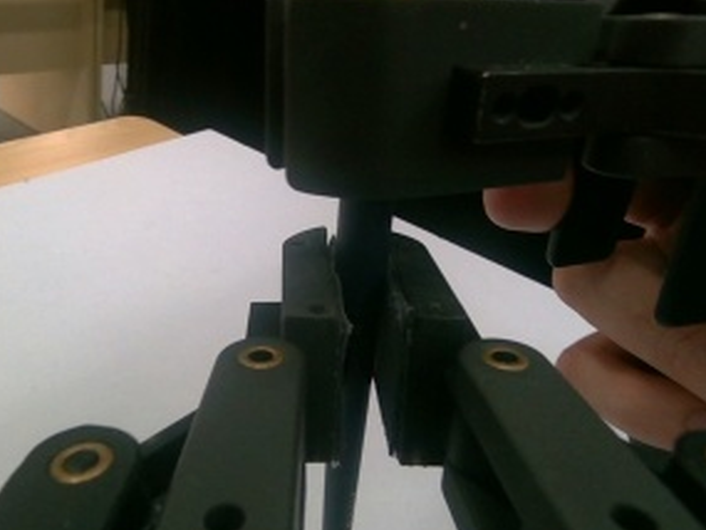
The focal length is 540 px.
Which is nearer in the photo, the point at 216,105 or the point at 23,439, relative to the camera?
the point at 23,439

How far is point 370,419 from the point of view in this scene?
266 millimetres

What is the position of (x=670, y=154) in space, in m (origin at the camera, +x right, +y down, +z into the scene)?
(0.048, -0.017, 0.087)

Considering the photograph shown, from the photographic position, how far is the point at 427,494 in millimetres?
240

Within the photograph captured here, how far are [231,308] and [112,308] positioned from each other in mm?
66

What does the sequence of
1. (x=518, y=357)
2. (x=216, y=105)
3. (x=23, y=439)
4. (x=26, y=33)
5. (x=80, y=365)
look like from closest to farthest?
(x=518, y=357)
(x=23, y=439)
(x=80, y=365)
(x=216, y=105)
(x=26, y=33)

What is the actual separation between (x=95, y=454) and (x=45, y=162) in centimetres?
44.2

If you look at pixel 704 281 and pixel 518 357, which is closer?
pixel 518 357

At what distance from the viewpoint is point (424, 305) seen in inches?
3.30

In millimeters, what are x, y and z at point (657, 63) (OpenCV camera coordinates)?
(45, -30, 85)

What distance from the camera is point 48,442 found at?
0.057m

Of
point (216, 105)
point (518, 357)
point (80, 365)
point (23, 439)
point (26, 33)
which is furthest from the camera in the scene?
point (26, 33)

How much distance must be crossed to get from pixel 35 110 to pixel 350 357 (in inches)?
81.40

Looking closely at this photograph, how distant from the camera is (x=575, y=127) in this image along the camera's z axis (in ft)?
0.273

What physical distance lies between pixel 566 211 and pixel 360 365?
5.9 cm

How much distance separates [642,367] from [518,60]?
9.2 centimetres

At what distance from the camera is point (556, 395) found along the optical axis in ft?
0.226

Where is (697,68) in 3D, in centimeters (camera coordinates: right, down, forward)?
(5.0, -2.9, 8.4)

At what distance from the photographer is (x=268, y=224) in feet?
1.284

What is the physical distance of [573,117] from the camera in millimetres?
82

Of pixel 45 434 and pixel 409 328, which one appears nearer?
pixel 409 328

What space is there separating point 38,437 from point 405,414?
19.0cm

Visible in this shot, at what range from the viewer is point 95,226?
0.335 metres
